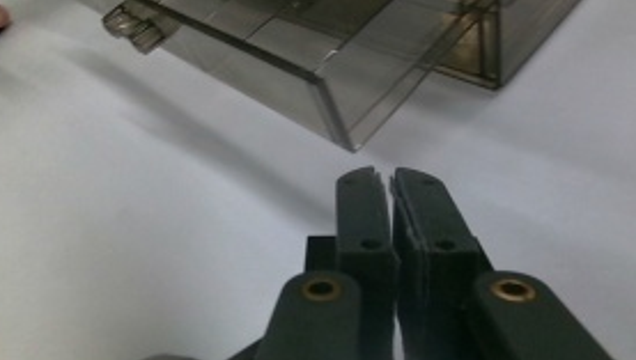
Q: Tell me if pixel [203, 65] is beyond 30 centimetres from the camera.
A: No
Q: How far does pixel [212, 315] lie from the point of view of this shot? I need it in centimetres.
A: Approx. 16.5 centimetres
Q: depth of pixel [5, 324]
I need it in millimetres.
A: Approx. 188 millimetres
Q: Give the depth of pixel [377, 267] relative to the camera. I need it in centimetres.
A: Approx. 7.5 centimetres
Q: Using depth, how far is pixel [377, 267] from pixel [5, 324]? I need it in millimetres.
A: Approx. 172 millimetres
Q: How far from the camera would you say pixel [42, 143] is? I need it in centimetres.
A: Approx. 25.7 centimetres
